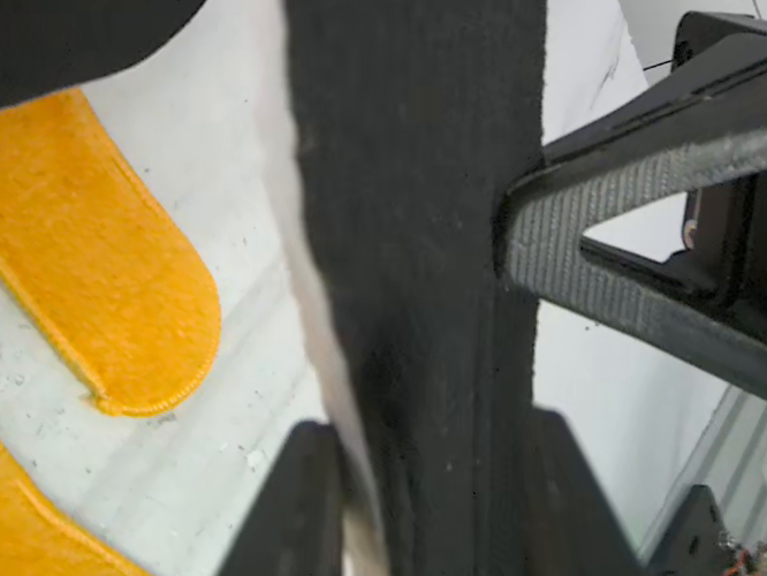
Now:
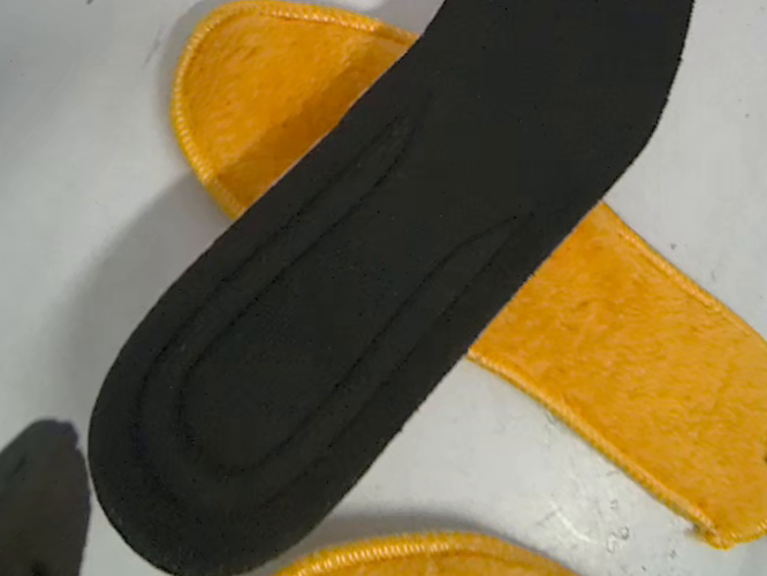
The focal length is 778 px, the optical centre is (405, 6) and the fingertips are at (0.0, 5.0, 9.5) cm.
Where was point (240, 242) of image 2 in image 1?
out of view
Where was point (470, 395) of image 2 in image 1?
out of view
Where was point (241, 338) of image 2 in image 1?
out of view
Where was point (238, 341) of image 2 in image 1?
out of view
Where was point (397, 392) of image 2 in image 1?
out of view
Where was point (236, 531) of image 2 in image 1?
out of view
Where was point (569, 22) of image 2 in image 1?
out of view
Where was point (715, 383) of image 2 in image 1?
[145, 274]
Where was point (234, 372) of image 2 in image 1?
out of view
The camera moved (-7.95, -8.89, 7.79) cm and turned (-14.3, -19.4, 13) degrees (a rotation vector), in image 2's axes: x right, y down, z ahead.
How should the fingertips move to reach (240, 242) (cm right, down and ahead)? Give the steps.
In image 1: out of view, so can't triangulate
Depth by eye ≈ 19.9 cm
Right of the camera ≈ -4.3 cm
Down from the camera ≈ 5.7 cm
From the fingertips = (right, down, depth) - fingertips = (-4.3, 5.7, 19.9) - (0.0, 5.0, 9.5) = (-4.3, 0.7, 10.4) cm
Between the fingers? no
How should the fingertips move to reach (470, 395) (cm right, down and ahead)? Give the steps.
In image 1: out of view, so can't triangulate
Depth by eye ≈ 23.2 cm
Right of the camera ≈ 1.9 cm
Down from the camera ≈ 10.9 cm
From the fingertips = (right, down, depth) - fingertips = (1.9, 10.9, 23.2) - (0.0, 5.0, 9.5) = (1.9, 5.9, 13.7) cm
Between the fingers? no
